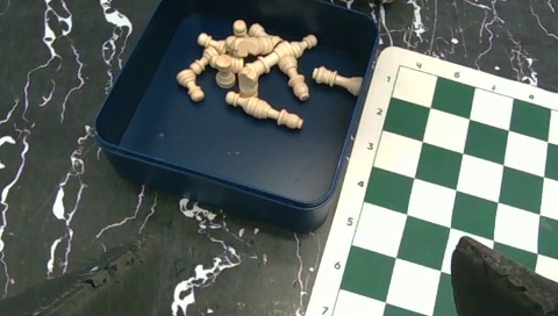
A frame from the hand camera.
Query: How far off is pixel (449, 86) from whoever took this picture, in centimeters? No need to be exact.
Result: 46 cm
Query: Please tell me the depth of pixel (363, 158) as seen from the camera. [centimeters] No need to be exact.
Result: 43 cm
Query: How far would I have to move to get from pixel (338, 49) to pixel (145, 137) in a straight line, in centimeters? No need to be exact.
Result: 19 cm
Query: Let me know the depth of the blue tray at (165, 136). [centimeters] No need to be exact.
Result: 43 cm
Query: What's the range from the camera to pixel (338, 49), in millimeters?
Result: 469 mm
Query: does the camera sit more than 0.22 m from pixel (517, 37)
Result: yes
